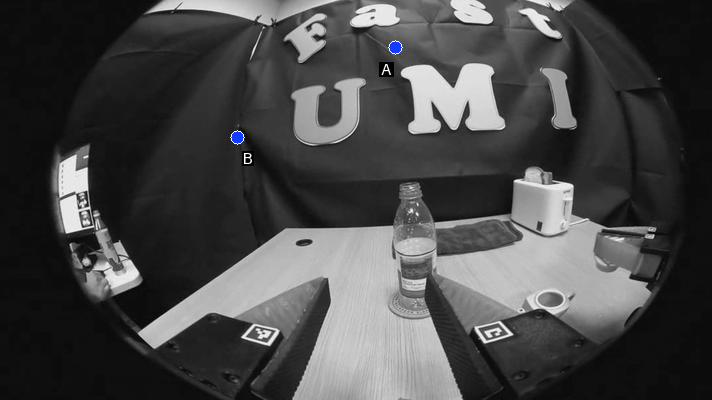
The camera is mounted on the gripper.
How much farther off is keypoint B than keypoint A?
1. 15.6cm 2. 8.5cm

1. 15.6cm

